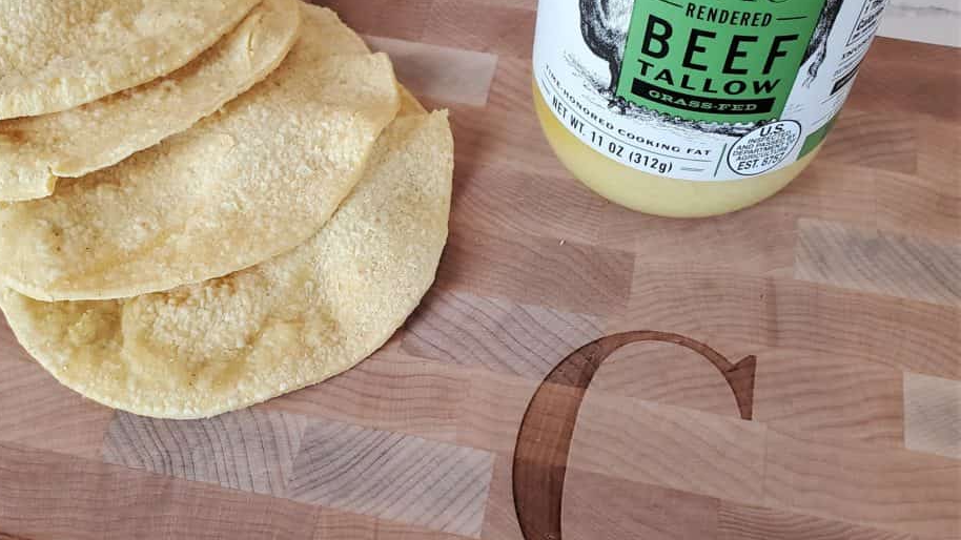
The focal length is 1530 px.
please estimate depth for the point at (436, 347)
[centimeters] Roughly is fine. Just the number.
36
How far does the golden tortilla at (264, 299) sit from the point at (436, 347), in centimeters? Roughly is fine. Just the number.
4
The golden tortilla at (264, 299) — depth, in centimeters? Roughly is fine. Just the number.
35
What's the camera depth reading for the point at (882, 307), in centimeters? Roughly is fine. Just the number.
37
Estimate the camera's range to the point at (607, 270). [centimeters] Roughly is fine. Just the number.
37
what is distance of the point at (37, 116) to the camera
[centimeters] Roughly is fine. Just the number.
35
